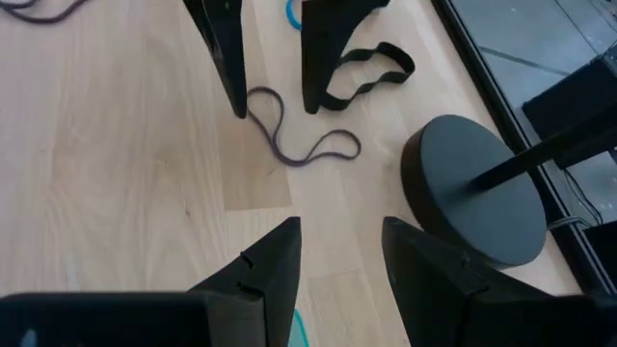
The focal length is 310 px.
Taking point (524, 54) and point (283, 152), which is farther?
point (524, 54)

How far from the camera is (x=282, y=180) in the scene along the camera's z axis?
23.1cm

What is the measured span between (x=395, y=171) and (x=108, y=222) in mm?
222

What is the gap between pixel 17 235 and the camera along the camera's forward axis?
154mm

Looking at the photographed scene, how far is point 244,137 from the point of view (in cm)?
23.4

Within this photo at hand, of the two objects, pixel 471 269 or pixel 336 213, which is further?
pixel 336 213

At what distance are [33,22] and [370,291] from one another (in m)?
0.29

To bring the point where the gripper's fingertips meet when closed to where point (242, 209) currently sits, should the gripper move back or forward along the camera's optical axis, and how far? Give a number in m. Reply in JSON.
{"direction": "forward", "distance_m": 0.099}

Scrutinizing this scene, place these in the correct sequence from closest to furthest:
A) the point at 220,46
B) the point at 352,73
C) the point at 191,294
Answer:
the point at 191,294
the point at 220,46
the point at 352,73

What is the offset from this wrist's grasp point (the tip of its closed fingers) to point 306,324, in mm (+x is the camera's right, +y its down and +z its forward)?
(-13, 73, 82)

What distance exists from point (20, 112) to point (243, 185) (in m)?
0.13

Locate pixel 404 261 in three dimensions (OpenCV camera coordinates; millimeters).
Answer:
(26, 24, 86)

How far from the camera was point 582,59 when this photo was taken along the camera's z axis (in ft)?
11.32

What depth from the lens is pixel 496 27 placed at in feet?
9.43

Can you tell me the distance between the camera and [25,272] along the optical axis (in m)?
0.15

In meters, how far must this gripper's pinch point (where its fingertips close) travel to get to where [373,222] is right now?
0.14

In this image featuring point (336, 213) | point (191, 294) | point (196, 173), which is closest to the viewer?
point (191, 294)

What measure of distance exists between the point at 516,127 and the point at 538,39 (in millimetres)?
3749

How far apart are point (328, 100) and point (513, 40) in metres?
3.43

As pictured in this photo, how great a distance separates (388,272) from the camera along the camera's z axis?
0.10 metres

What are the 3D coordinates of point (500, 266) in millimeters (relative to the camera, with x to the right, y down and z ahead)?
(154, 74, 252)

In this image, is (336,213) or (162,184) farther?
(336,213)

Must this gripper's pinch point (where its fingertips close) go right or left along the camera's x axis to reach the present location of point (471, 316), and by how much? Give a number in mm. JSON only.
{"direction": "right", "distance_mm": 19}

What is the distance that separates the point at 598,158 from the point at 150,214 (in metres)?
3.33

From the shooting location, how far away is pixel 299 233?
0.306ft

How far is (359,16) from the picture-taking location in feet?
0.58

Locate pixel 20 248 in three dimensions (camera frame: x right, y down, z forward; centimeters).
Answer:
(-14.2, 3.6, 15.2)
